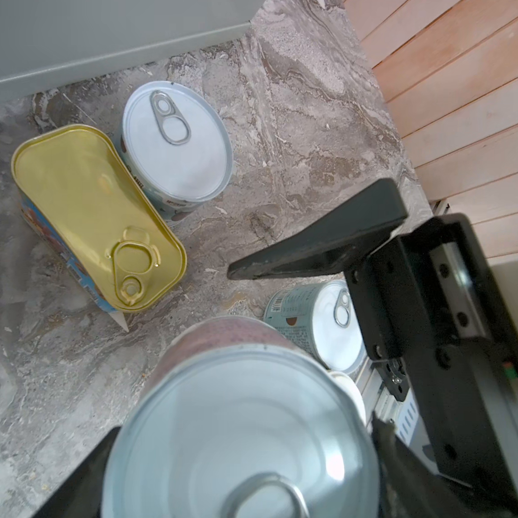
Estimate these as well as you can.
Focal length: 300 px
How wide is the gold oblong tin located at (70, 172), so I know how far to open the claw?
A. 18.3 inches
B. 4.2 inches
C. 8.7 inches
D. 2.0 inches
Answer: D. 2.0 inches
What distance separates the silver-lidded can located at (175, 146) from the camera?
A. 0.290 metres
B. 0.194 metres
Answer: B. 0.194 metres
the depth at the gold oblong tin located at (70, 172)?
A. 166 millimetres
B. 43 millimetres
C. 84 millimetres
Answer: A. 166 millimetres
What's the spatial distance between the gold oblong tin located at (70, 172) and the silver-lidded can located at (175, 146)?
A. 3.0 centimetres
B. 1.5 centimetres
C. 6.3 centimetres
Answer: C. 6.3 centimetres
